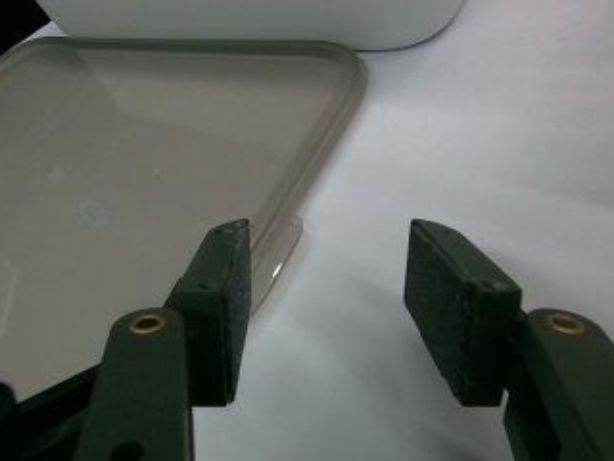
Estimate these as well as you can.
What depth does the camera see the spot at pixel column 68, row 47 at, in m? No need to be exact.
0.31 metres
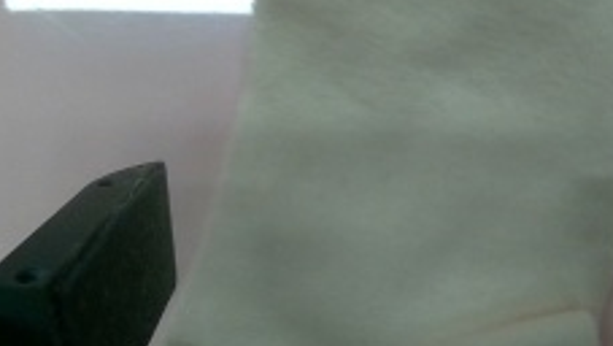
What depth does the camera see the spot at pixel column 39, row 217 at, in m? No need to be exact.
0.13 metres
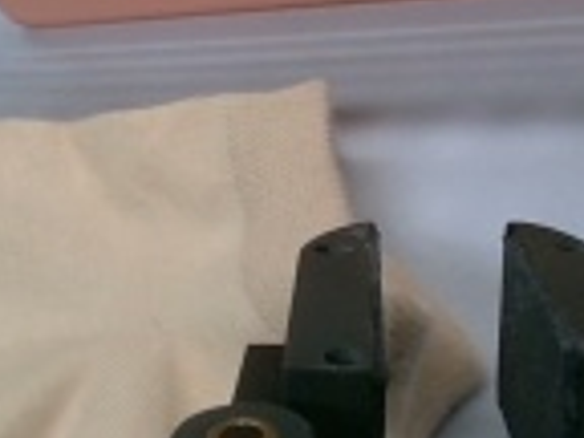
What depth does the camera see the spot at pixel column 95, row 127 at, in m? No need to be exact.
0.18 metres
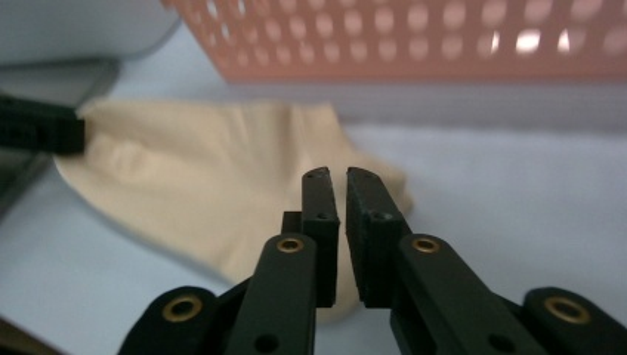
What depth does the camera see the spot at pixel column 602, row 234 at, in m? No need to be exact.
0.11 metres
